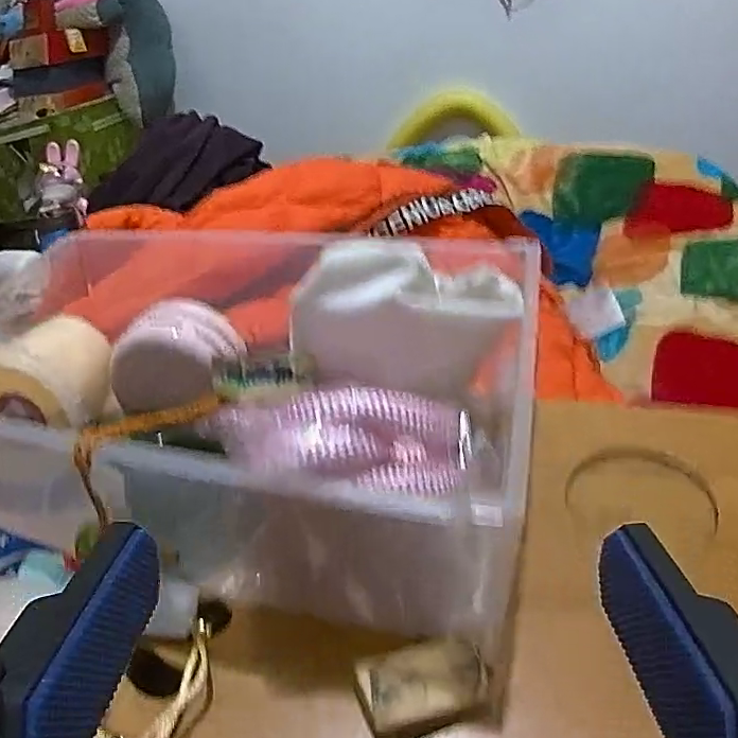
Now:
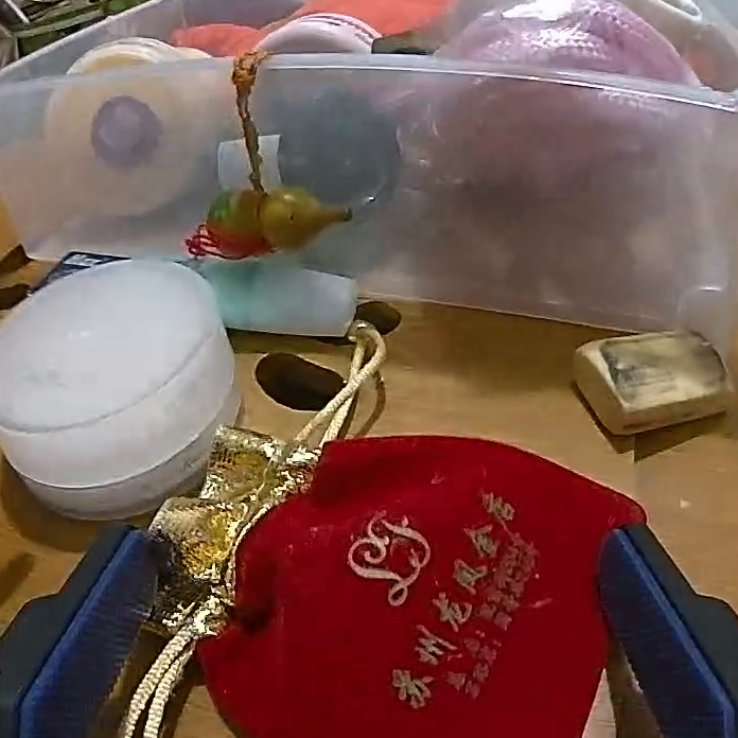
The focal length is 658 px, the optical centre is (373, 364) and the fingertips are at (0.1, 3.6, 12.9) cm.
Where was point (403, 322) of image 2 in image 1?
[232, 624]
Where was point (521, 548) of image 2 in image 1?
out of view
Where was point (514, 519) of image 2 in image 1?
out of view
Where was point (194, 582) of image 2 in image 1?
out of view
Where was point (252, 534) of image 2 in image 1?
out of view
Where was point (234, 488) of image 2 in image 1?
out of view
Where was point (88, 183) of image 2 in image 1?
out of view
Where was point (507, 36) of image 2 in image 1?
[281, 450]
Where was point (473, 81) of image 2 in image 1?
[252, 493]
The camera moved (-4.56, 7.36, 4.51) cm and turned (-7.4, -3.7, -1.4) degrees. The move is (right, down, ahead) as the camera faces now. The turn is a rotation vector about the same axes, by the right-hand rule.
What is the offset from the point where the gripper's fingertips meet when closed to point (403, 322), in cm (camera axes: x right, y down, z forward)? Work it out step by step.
Match in image 1: (232, 624)
Lens distortion: too large to triangulate
Estimated depth ≈ 18.3 cm
Right of the camera = (x − centre x) × depth / focal length = (403 − 373) × 18.3 / 658 = 0.8 cm
Down from the camera = (y − centre y) × depth / focal length = (322 − 364) × 18.3 / 658 = -1.2 cm
From the fingertips = (right, down, depth) − fingertips = (0.8, -1.2, 18.3) − (0.1, 3.6, 12.9) = (0.7, -4.8, 5.4) cm
Between the fingers? no
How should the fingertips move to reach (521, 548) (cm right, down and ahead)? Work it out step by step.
Match in image 1: out of view, so can't triangulate
Estimated depth ≈ 11.3 cm
Right of the camera ≈ 2.7 cm
Down from the camera ≈ 3.3 cm
From the fingertips = (right, down, depth) − fingertips = (2.7, 3.3, 11.3) − (0.1, 3.6, 12.9) = (2.6, -0.3, -1.6) cm
Between the fingers? maybe
